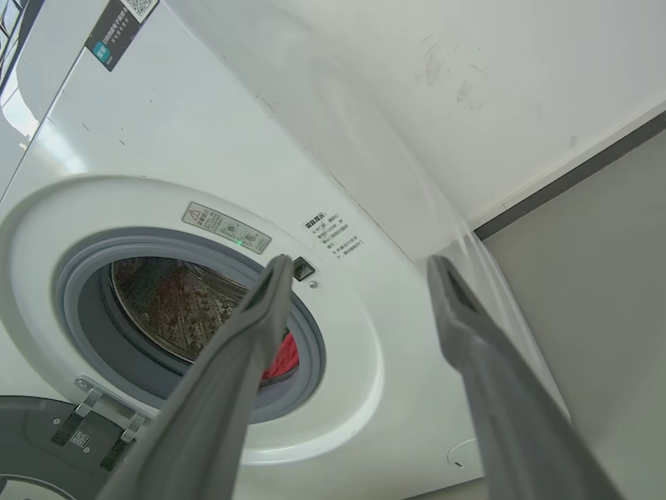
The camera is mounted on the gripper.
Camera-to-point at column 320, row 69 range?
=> Approx. 19.0 inches.
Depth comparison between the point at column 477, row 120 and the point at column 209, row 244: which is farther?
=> The point at column 477, row 120.
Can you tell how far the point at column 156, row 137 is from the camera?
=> Approx. 10.7 inches.
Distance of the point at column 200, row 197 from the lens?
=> Approx. 12.5 inches.
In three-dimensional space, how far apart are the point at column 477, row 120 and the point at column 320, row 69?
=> Approx. 18.8 inches.
